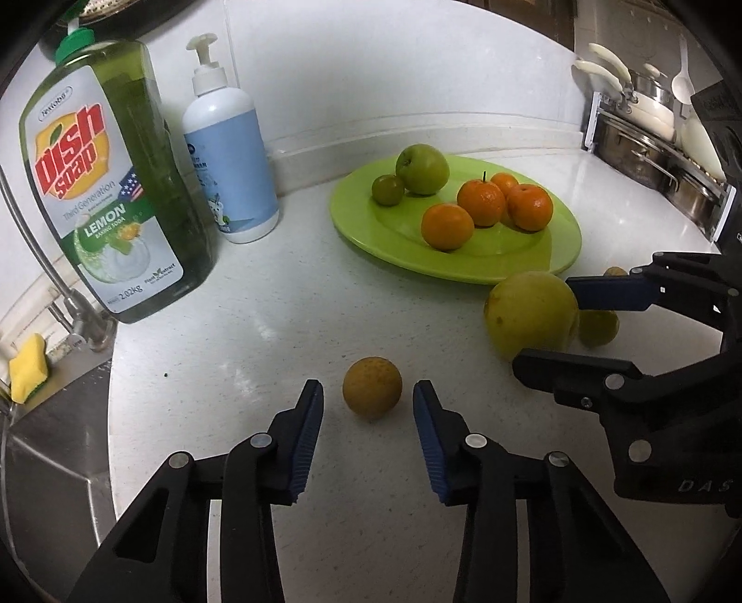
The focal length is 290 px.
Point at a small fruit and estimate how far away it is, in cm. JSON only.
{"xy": [372, 388], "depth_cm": 11.4}
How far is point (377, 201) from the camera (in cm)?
23.5
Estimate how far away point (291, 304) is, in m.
0.178
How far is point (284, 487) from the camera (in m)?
0.062
